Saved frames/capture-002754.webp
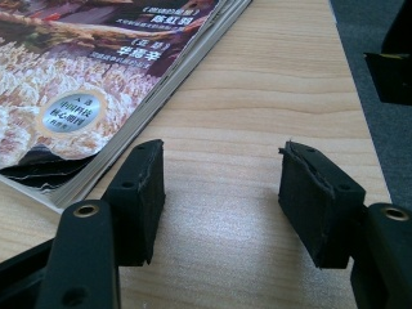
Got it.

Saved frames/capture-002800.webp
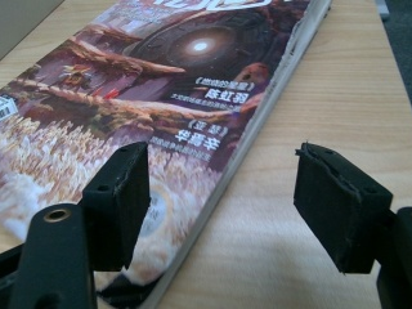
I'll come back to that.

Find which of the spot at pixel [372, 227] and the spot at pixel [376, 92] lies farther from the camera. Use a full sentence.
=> Given the spot at pixel [372, 227] and the spot at pixel [376, 92], the farther one from the lens is the spot at pixel [376, 92].
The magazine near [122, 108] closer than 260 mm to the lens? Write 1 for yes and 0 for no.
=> 1
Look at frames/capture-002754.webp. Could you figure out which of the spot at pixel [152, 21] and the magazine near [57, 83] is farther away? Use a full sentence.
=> Of the two, the spot at pixel [152, 21] and the magazine near [57, 83], the farther is the spot at pixel [152, 21].
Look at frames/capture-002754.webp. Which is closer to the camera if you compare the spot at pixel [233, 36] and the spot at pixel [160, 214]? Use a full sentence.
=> The nearer to the camera, of the spot at pixel [233, 36] and the spot at pixel [160, 214], is the spot at pixel [160, 214].
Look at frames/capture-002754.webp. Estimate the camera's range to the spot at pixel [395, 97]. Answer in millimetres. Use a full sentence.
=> The spot at pixel [395, 97] has a depth from the camera of 1022 mm.
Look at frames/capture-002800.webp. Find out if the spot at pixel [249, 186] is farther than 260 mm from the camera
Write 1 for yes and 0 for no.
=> 0
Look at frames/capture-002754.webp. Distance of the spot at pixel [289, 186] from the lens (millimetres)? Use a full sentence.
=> The distance from the camera to the spot at pixel [289, 186] comes out to 91 mm.
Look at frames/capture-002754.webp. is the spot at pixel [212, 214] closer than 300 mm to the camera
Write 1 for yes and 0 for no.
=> 1
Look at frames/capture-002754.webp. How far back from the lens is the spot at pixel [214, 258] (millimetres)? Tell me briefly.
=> The depth of the spot at pixel [214, 258] is 98 mm.
